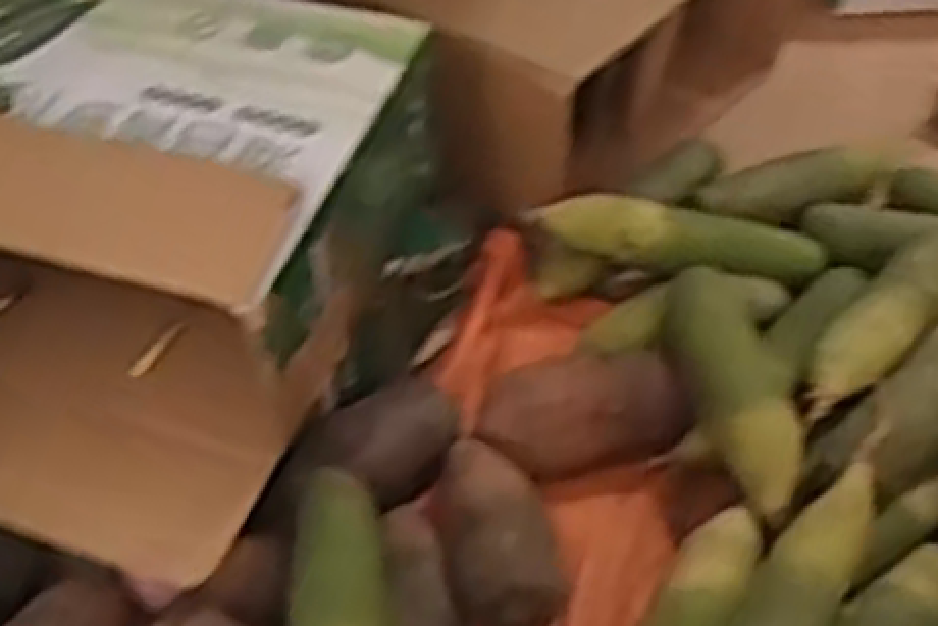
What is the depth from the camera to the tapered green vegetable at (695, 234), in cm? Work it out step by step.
Edges: (535, 211), (819, 273)
Actual size across the line of sight ≈ 22.6 cm
Size in pixels = √((819 − 535)² + (273 − 211)²) = 291 px
Focal length ≈ 1360 px
Distance from the camera = focal length × actual size / size in pixels = 1360 × 22.6 / 291 = 105.6 cm
